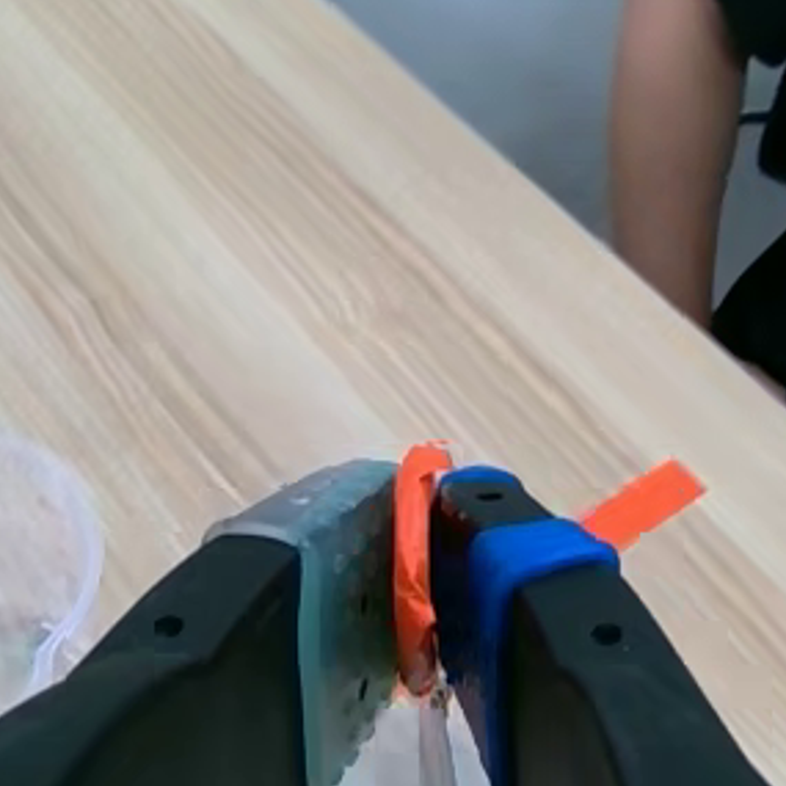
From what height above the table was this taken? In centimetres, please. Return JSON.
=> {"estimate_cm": 34.4}
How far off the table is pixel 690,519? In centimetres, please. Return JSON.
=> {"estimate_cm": 0.0}
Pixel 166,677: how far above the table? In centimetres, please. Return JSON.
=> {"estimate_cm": 26.8}
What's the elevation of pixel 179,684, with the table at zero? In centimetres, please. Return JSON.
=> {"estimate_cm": 26.8}
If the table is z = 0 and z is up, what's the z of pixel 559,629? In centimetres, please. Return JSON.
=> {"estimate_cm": 26.6}
